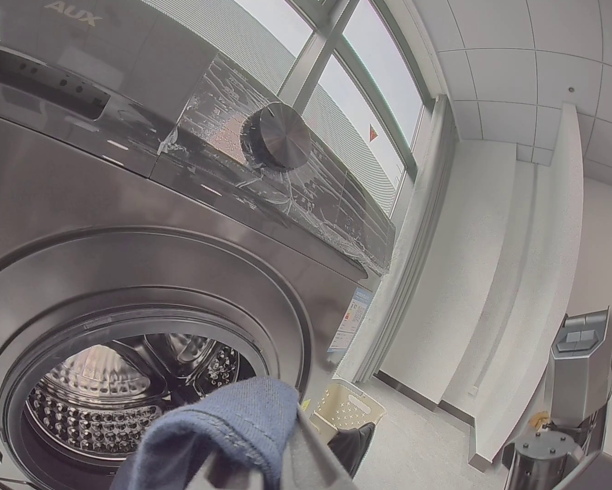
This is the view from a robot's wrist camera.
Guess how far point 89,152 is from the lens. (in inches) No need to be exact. The camera is separated from point 89,152 by 4 inches.
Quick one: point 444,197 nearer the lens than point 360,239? No.
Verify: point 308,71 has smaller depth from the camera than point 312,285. No.
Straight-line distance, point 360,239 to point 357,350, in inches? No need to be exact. The straight-line distance between point 360,239 and point 357,350 is 70 inches.
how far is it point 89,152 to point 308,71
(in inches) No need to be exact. Going straight from point 89,152 to point 308,71 covers 47 inches.
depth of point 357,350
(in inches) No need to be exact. Looking through the camera, point 357,350 is about 72 inches away.
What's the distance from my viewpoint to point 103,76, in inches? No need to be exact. Point 103,76 has a depth from the camera of 4 inches.
